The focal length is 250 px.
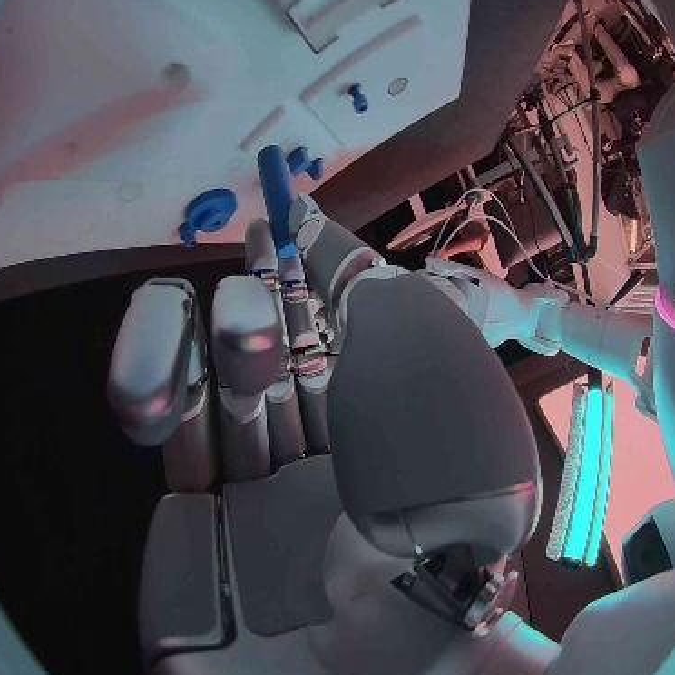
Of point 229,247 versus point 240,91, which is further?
point 229,247

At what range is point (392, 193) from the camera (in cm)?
54.6

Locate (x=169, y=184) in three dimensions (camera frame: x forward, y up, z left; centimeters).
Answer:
(17.7, 11.0, 15.8)

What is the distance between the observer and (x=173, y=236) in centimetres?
25.7

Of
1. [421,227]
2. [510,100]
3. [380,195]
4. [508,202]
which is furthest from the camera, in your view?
[421,227]

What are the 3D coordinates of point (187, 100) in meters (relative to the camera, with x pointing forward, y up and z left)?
(0.115, 0.125, 0.104)

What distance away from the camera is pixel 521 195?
1105 mm

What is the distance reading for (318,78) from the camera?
152 millimetres

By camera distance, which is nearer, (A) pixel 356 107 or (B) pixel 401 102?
(A) pixel 356 107

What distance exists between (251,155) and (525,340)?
19.62 inches

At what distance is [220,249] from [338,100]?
0.301 m

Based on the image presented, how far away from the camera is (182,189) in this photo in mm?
195

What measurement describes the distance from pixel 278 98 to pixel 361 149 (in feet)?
0.536

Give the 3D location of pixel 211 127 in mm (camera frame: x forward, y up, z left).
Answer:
(149, 130, 102)

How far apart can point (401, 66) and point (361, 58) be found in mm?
48

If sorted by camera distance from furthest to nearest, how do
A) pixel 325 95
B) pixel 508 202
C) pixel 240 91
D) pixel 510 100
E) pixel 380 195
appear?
pixel 508 202, pixel 380 195, pixel 510 100, pixel 325 95, pixel 240 91

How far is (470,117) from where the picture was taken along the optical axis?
30.1 centimetres

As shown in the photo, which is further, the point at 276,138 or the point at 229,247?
the point at 229,247

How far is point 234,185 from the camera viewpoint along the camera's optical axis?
9.42 inches

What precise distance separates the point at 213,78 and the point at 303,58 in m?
0.067

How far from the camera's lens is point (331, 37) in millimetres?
103

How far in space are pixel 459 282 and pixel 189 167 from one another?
0.355 metres

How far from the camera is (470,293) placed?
32.4 cm
